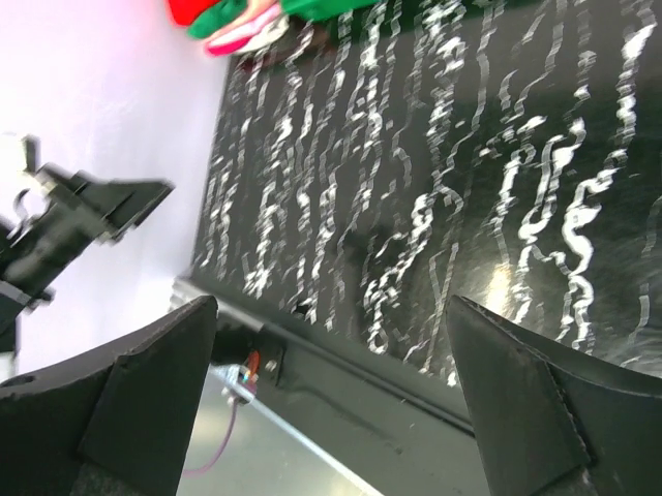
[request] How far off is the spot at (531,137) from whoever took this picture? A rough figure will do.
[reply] 41 cm
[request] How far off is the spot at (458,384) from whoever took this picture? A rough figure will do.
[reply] 44 cm
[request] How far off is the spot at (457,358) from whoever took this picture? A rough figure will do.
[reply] 14 cm
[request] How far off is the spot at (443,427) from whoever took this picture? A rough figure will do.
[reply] 44 cm
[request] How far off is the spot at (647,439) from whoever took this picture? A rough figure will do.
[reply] 6 cm
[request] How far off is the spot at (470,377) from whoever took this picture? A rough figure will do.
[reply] 13 cm
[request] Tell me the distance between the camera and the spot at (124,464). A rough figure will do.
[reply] 8 cm
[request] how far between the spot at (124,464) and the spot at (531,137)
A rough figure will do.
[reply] 44 cm
